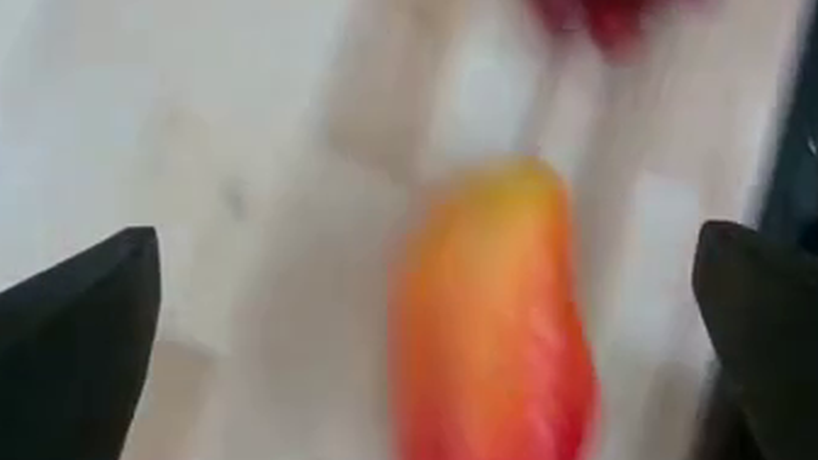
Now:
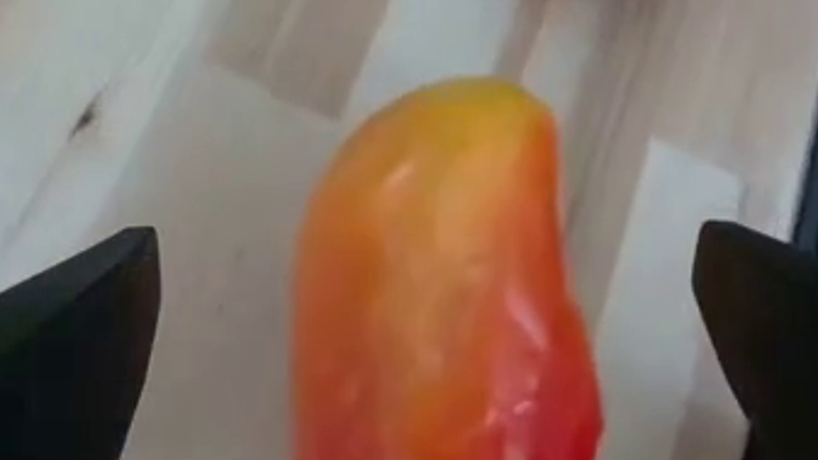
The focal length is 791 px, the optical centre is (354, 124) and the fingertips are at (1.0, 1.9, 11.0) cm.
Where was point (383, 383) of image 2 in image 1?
[454, 387]
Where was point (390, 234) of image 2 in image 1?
[452, 289]
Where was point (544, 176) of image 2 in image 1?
[558, 236]
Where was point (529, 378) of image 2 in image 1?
[550, 371]
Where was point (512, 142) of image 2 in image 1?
[535, 214]
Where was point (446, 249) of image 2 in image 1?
[490, 298]
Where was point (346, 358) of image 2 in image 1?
[428, 369]
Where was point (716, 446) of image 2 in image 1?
[688, 391]
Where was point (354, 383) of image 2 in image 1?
[435, 385]
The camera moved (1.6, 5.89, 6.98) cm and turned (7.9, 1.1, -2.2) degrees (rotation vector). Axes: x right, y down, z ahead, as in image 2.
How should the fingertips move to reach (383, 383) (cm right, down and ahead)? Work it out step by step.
In image 1: (454, 387)
Lens distortion: small
Without the rotation = (454, 387) rotated by (-7.9, -1.1, 2.2) degrees = (431, 518)
Disparity in y = 518 - 383 = 135 px
Pixels from centre = 518 - 124 = 394 px
Depth = (focal length × move down - pixels from centre × move ahead) / disparity = (791 × 5.89 - 394 × 6.98) / 135 = (4658.99 - 2750.12) / 135 = 1908.87 / 135 = 14.1 cm
Right of the camera = (x - centre x) × depth / focal length = (383 - 354) × 14.1 / 791 = 0.5 cm
Down from the camera = (y - centre y) × depth / focal length = (383 - 124) × 14.1 / 791 = 4.6 cm
From the fingertips = (right, down, depth) - fingertips = (0.5, 4.6, 14.1) - (1.0, 1.9, 11.0) = (-0.5, 2.7, 3.1) cm
Between the fingers? no
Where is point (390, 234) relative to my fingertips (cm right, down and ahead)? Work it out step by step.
In image 1: (452, 289)
Lens distortion: small
Without the rotation = (452, 289) rotated by (-7.9, -1.1, 2.2) degrees = (431, 410)
Disparity in y = 410 - 234 = 176 px
Pixels from centre = 410 - 124 = 286 px
Depth = (focal length × move down - pixels from centre × move ahead) / disparity = (791 × 5.89 - 286 × 6.98) / 176 = (4658.99 - 1996.28) / 176 = 2662.71 / 176 = 15.1 cm
Right of the camera = (x - centre x) × depth / focal length = (390 - 354) × 15.1 / 791 = 0.7 cm
Down from the camera = (y - centre y) × depth / focal length = (234 - 124) × 15.1 / 791 = 2.1 cm
From the fingertips = (right, down, depth) - fingertips = (0.7, 2.1, 15.1) - (1.0, 1.9, 11.0) = (-0.3, 0.2, 4.1) cm
Between the fingers? no
